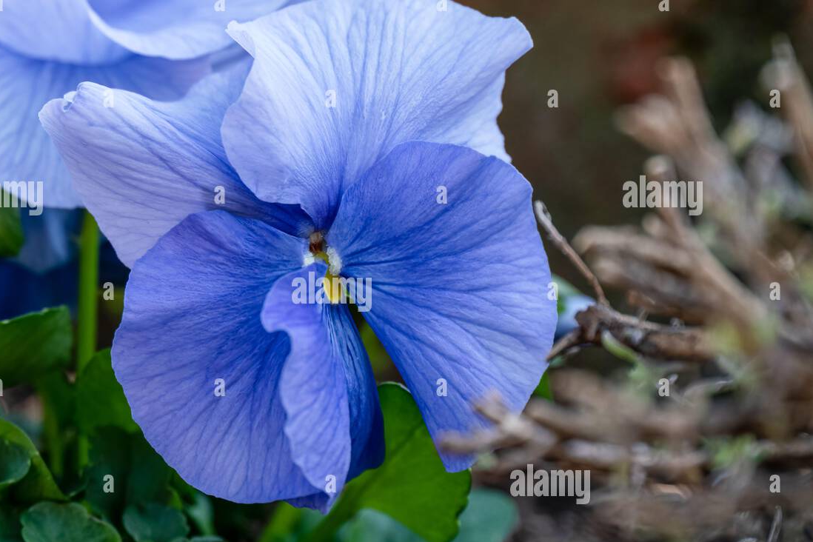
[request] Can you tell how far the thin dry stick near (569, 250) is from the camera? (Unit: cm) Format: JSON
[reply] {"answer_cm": 20.1}
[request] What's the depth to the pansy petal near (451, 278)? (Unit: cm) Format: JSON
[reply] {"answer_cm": 19.4}
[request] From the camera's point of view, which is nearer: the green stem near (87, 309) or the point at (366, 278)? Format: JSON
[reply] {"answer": "point at (366, 278)"}
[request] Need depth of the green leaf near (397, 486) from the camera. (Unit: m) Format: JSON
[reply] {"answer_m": 0.234}
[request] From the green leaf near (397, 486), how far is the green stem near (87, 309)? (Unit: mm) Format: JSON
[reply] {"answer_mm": 57}
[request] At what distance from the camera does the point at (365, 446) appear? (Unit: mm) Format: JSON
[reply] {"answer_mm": 199}
